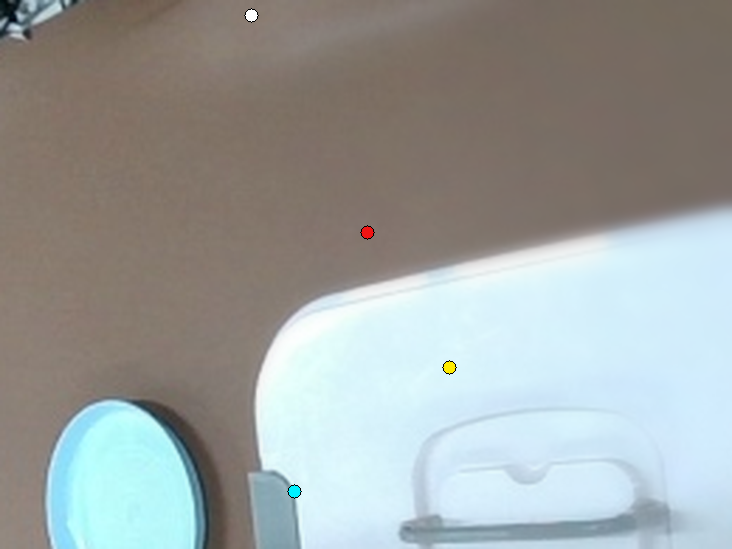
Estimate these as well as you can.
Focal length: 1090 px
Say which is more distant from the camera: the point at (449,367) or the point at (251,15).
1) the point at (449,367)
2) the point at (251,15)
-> 2) the point at (251,15)
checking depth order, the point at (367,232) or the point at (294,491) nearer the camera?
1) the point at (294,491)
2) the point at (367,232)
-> 1) the point at (294,491)
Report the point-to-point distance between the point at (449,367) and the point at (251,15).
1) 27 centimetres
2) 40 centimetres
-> 2) 40 centimetres
